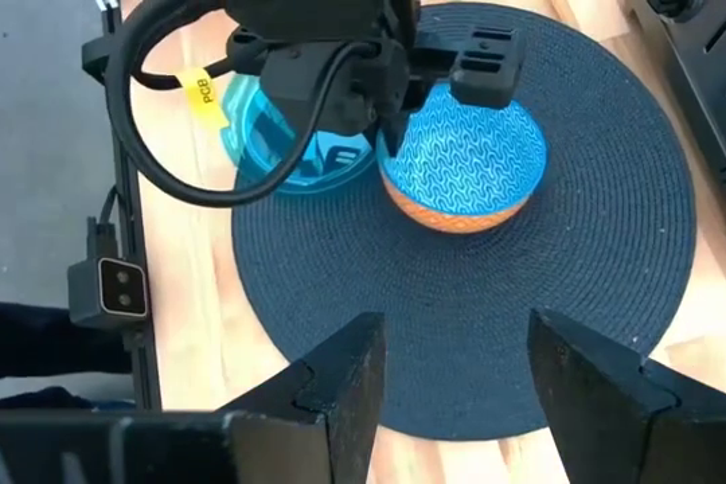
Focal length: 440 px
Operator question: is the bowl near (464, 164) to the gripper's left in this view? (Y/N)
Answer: N
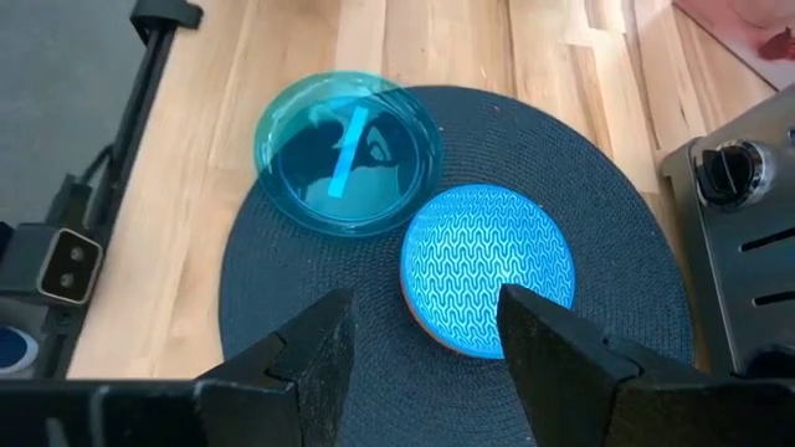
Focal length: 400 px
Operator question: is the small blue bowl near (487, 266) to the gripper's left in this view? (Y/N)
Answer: N
